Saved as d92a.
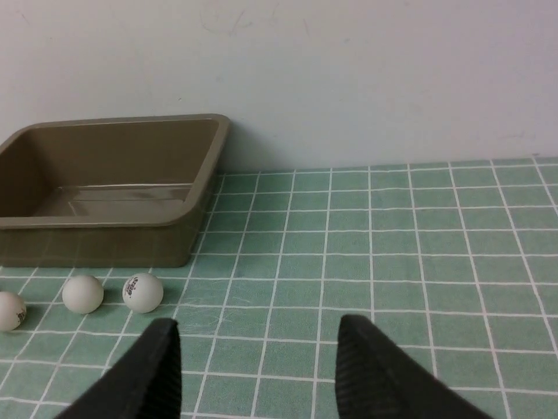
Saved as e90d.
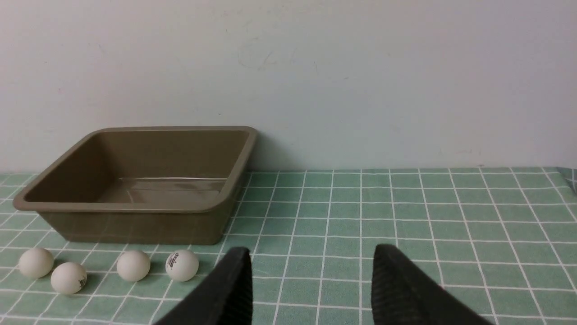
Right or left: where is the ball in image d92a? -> left
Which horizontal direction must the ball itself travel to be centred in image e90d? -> right
